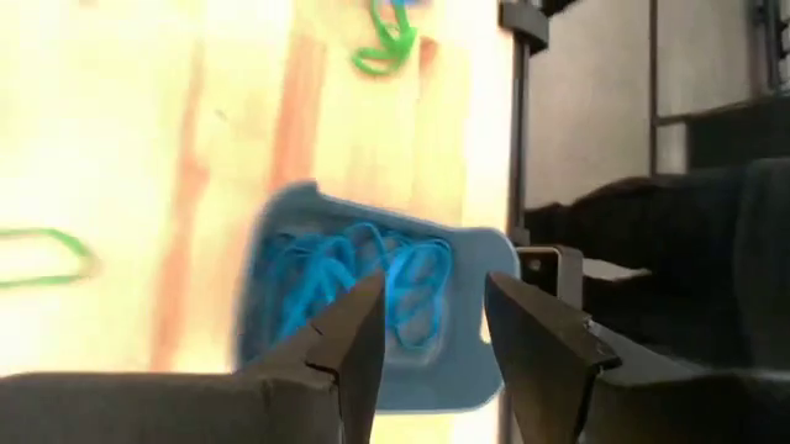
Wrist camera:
**Question:** how far do the fingers have to go forward to get to the blue basket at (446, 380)
**Answer:** about 10.2 cm

**Question:** Where is the blue basket left-right relative to the gripper fingers, and how far?
**Answer:** 1.9 cm to the right

**Question:** In the gripper frame, how far must I translate up or down so I'm aligned with the blue basket?
**Answer:** 11.8 cm down

